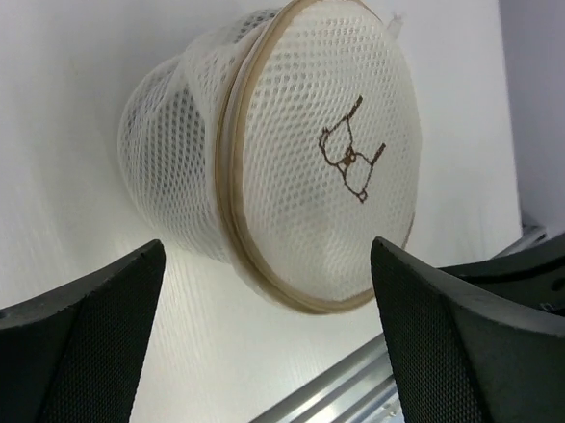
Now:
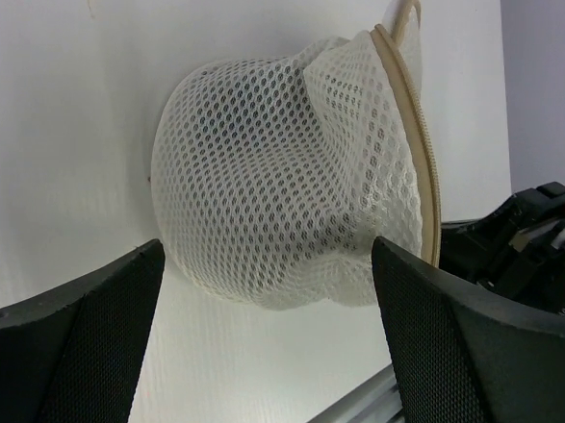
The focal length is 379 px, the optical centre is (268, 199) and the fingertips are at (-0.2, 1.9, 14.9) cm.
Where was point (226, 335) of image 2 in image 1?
[205, 316]
